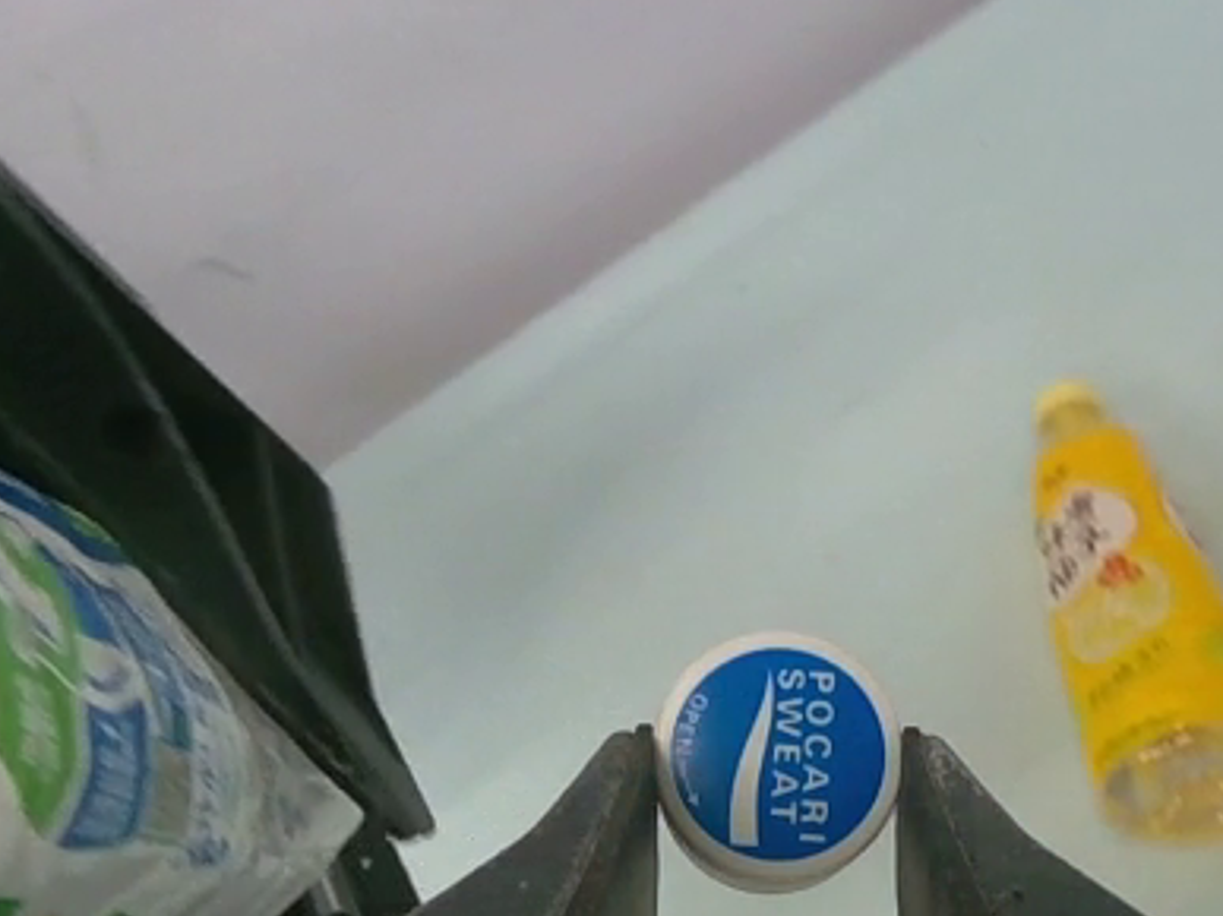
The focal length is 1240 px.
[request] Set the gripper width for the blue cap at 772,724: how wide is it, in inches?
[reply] Around 1.0 in.
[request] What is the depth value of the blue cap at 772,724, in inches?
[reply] Around 5.3 in.
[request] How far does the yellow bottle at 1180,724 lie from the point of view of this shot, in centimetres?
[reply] Around 39.6 cm.
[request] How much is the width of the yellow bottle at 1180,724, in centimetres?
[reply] Around 5.9 cm.
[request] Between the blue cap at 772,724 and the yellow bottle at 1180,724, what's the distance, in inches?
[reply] Around 11.4 in.
